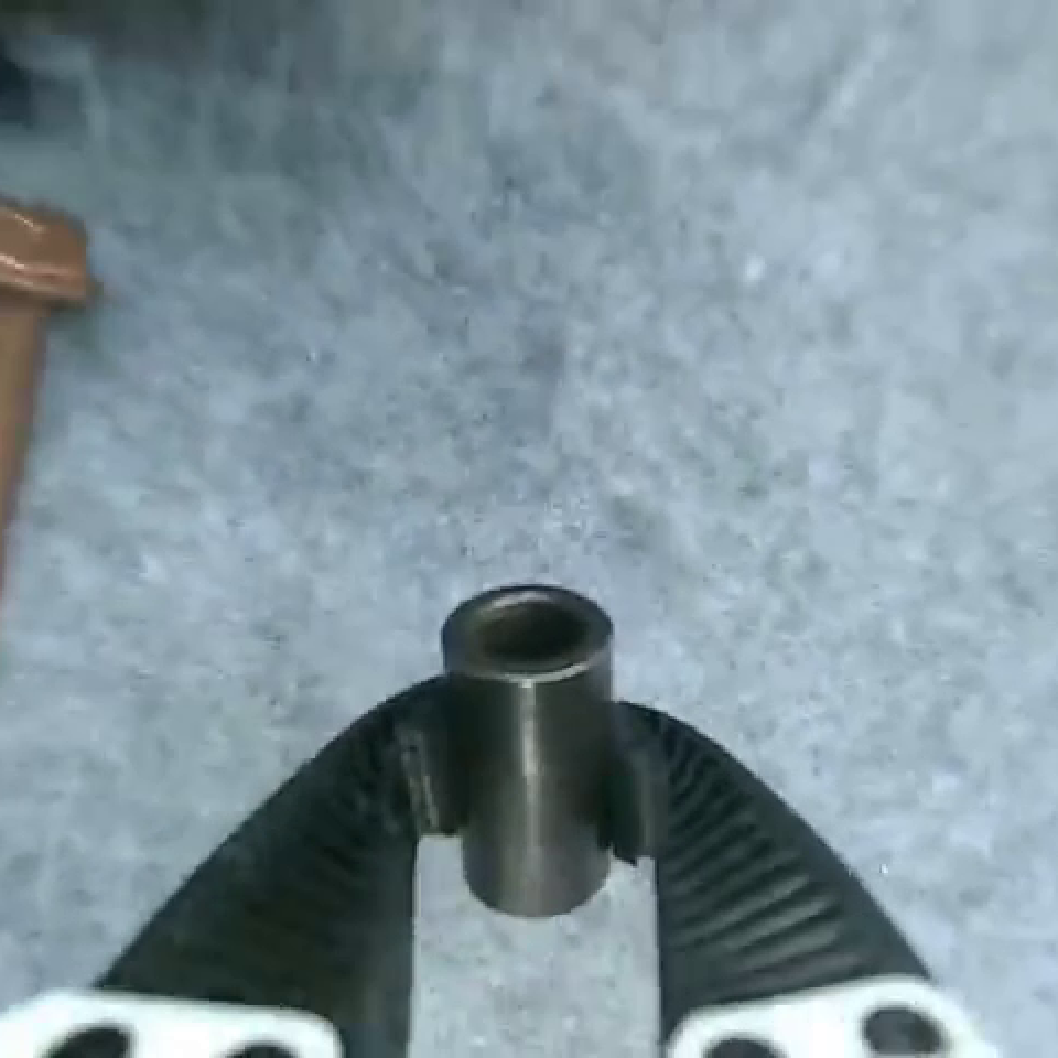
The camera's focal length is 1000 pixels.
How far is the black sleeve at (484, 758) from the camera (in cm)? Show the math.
Actual size ≈ 2.5 cm
Edges: (403, 772), (625, 736)
Size in pixels = sqrt((625 - 403)^2 + (772 - 736)^2) = 225 px
Depth = focal length * actual size / size in pixels = 1000 * 2.5 / 225 = 11.1 cm
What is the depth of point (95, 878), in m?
0.159
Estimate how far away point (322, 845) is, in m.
0.094
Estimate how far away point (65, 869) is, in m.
0.158
